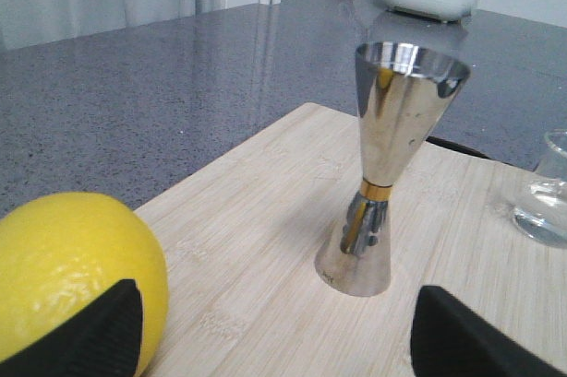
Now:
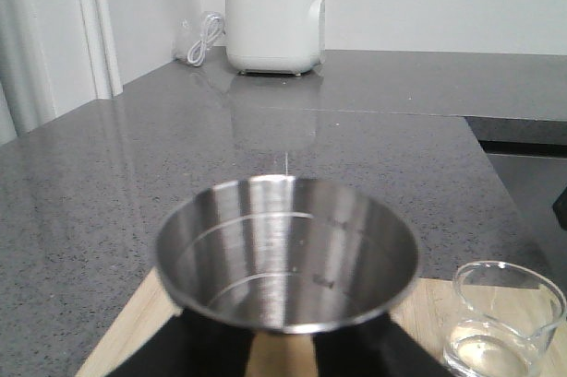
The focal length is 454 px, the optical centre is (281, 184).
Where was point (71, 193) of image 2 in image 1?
[234, 57]
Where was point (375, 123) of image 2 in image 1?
[510, 73]
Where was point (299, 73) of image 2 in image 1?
[446, 20]
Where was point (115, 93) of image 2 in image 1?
[274, 2]
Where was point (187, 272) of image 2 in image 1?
moved
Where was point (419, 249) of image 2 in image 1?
moved
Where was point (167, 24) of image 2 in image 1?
out of view
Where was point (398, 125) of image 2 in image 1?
[533, 80]
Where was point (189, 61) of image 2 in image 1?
out of view
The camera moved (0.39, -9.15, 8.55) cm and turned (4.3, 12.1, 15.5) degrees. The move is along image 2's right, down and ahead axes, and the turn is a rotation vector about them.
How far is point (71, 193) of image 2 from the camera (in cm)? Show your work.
Match in image 1: (234, 57)
Lens distortion: small
Without the rotation = (234, 57) rotated by (-4.3, -12.1, -15.5) degrees = (107, 118)
Parallax in y = 118 − 193 = -75 px
Pixels from centre = 118 − 184 = -66 px
Depth = (focal length × move down − pixels from centre × move ahead) / parallax = (454 × (-9.15) − (-66) × 8.55) / (-75) = (-4154.1 − (-564.3)) / (-75) = -3589.8 / (-75) = 47.9 cm
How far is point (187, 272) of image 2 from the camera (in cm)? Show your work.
Match in image 1: it moved, so can't triangulate
Depth ≈ 10.1 cm
